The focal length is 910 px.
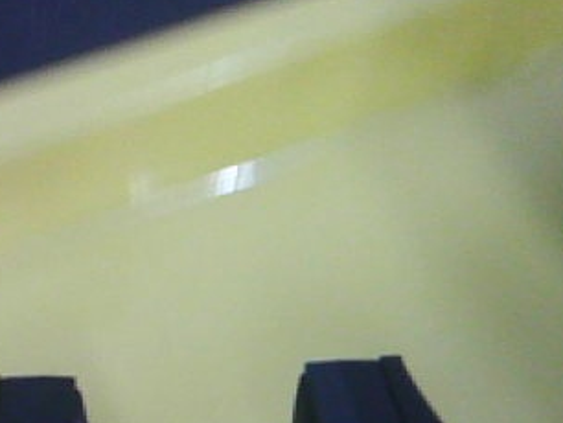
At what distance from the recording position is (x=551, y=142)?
9.71 inches

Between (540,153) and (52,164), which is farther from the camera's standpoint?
(540,153)

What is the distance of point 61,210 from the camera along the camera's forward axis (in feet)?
0.684

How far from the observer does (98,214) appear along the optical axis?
8.48 inches

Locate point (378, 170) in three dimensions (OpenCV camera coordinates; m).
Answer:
(0.024, -0.010, 0.234)

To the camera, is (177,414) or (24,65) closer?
(177,414)

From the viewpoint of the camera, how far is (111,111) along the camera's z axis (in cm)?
19.6

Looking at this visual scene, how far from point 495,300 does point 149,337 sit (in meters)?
0.084

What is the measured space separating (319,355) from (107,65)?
0.082 metres

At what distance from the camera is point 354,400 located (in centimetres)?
9.8

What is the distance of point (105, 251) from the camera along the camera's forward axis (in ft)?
0.699

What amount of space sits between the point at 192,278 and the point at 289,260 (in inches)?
0.95

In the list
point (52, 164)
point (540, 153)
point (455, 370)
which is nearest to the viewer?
point (52, 164)

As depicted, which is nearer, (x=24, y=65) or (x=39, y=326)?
(x=39, y=326)

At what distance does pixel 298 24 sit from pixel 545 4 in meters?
0.070

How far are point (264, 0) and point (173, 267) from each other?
8.5 cm

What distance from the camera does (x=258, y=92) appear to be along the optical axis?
212 millimetres

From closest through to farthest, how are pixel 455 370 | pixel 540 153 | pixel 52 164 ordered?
1. pixel 52 164
2. pixel 455 370
3. pixel 540 153

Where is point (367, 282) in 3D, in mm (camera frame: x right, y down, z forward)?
(20, 17, 222)

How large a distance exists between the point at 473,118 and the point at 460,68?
13mm

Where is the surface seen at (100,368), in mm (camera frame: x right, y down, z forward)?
(-41, 36, 202)

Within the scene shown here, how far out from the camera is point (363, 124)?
0.239 metres

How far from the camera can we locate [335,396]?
99 millimetres
